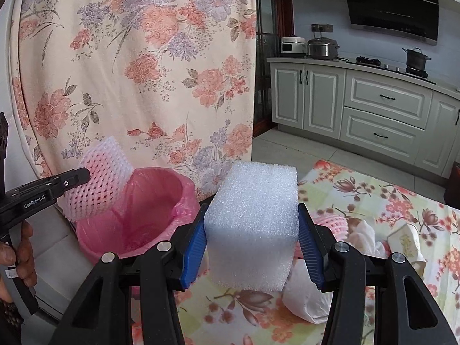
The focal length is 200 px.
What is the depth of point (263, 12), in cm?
173.2
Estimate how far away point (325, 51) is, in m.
1.491
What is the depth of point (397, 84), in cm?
110.1
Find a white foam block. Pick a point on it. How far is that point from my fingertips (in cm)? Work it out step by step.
Where the fingertips would meet: pixel (255, 215), depth ≈ 12.9 cm
White foam block: pixel (251, 220), depth ≈ 10.3 cm
Forward = object depth - fingertip depth = 10.3 - 12.9 = -2.6 cm
Right of the fingertips ≈ -0.2 cm
Down from the fingertips ≈ -0.5 cm
Straight-line distance = sqrt(forward^2 + right^2 + down^2) = sqrt((-2.6)^2 + (-0.2)^2 + (-0.5)^2) = 2.7 cm
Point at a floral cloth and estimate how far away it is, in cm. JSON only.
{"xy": [137, 48], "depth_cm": 32.5}
